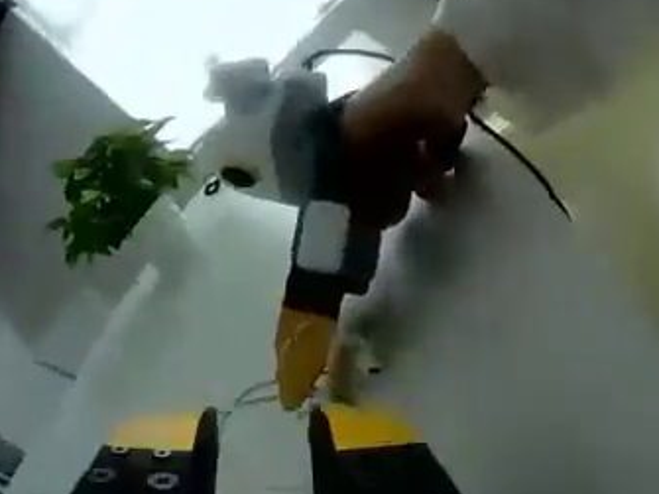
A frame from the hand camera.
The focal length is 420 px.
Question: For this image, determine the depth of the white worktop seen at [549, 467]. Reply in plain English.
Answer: 99mm.

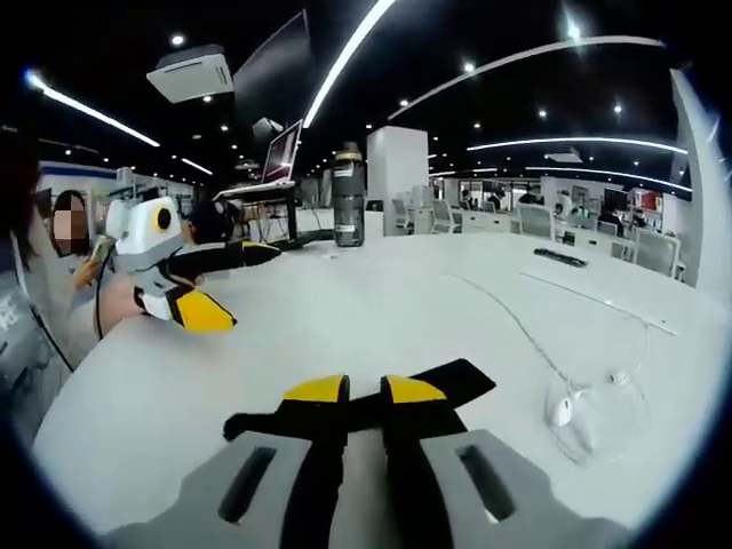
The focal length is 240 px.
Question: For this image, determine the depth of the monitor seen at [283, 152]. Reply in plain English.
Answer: 833mm.

